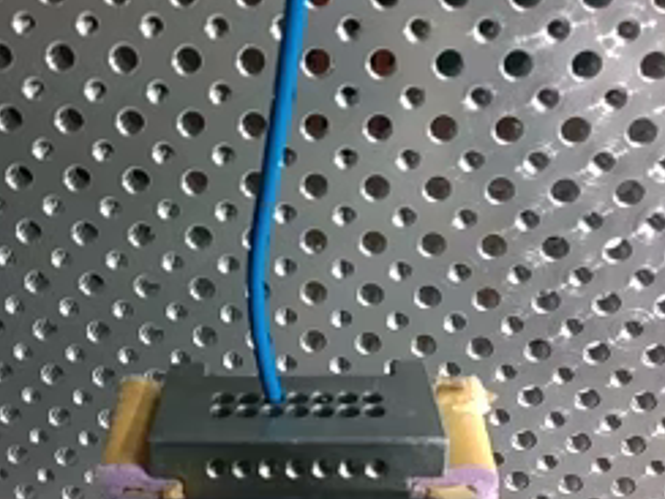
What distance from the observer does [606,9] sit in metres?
0.246

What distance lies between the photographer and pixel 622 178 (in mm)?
268

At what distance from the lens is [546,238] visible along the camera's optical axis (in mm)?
282

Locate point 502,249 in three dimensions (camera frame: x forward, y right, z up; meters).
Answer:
(0.281, 0.057, 0.000)

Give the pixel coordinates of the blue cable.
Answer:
[268, 186]

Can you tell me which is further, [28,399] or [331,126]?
[28,399]

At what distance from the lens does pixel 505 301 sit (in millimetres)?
288

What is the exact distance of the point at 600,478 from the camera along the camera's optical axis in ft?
1.049

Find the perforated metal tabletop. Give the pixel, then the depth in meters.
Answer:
[592,214], 0.278 meters

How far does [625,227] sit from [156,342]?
6.62 inches

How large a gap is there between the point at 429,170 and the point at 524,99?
0.118 feet

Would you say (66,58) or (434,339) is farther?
(434,339)

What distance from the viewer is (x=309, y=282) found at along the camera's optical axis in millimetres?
291

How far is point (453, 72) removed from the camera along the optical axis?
0.845 ft

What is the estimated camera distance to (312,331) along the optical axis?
0.296 m

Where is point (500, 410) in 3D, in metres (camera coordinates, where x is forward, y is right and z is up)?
(0.313, 0.064, -0.061)

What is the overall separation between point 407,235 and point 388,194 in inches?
0.63

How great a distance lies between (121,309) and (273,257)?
0.062 metres

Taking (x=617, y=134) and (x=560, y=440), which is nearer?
(x=617, y=134)
